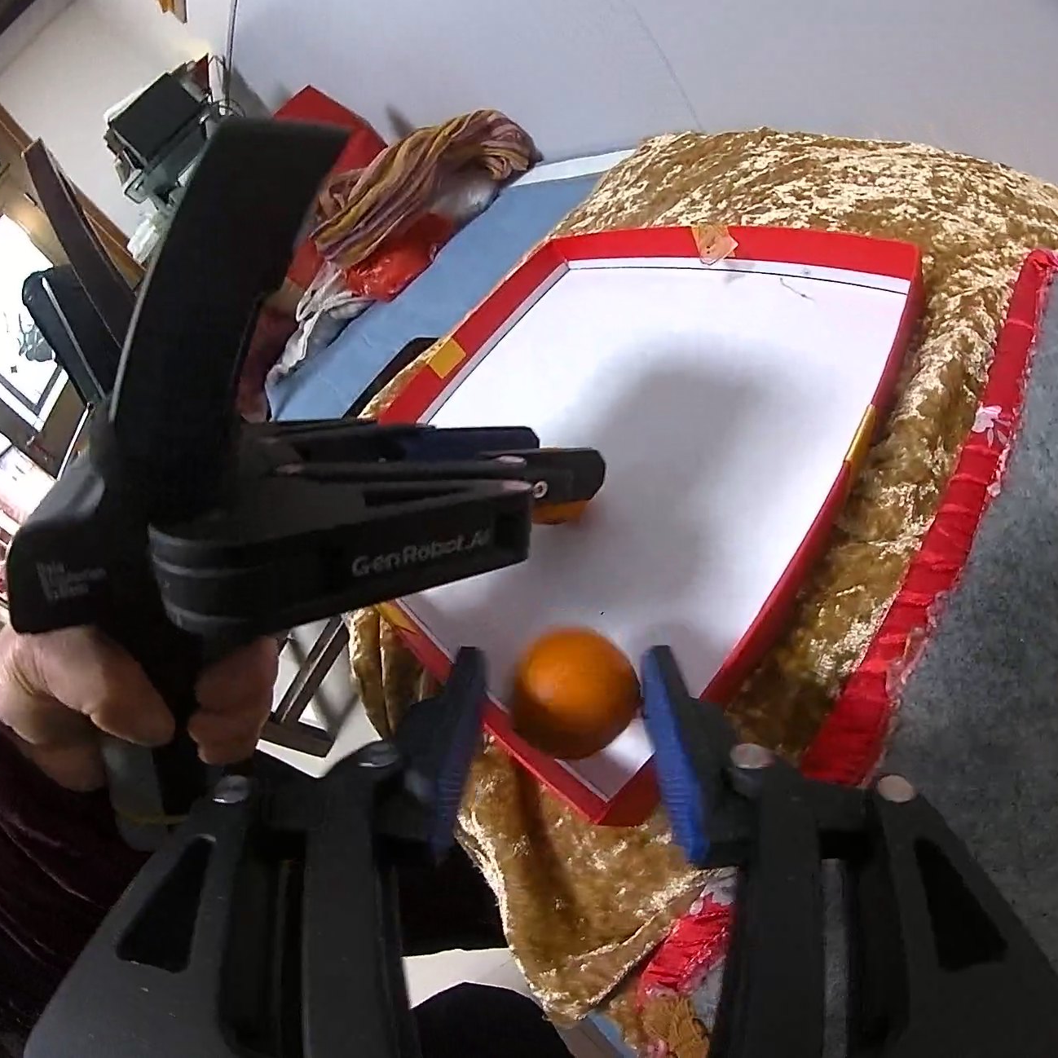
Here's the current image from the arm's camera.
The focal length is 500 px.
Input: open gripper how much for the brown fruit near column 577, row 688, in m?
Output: around 0.030 m
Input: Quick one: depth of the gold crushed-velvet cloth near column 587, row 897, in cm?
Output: around 12.3 cm
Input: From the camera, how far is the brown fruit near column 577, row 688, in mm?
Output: around 104 mm
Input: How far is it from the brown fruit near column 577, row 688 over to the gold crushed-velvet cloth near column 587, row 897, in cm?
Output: around 7.9 cm
